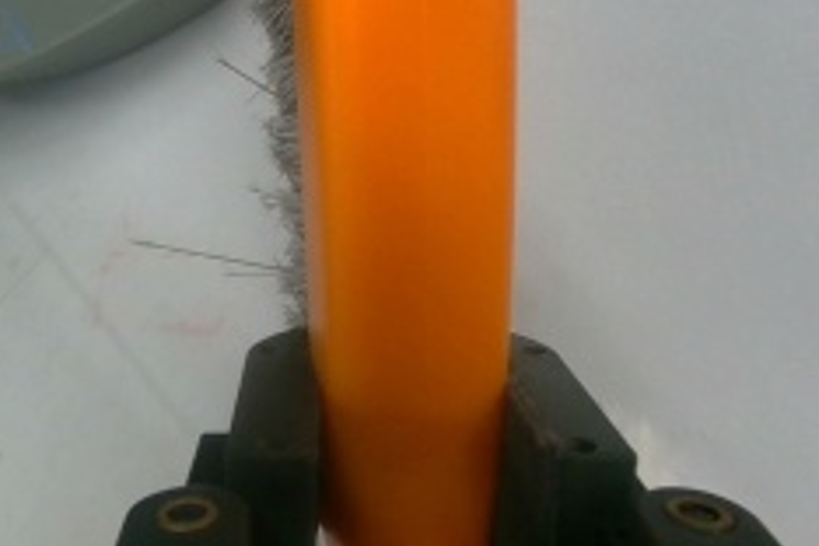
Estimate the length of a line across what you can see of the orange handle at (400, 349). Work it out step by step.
Actual span: about 2.2 cm
Edges: (313, 349), (505, 349)
Span in the image = 505 - 313 = 192 px
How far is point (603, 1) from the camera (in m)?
0.194
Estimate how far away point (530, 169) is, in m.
0.191
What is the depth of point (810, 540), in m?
0.153
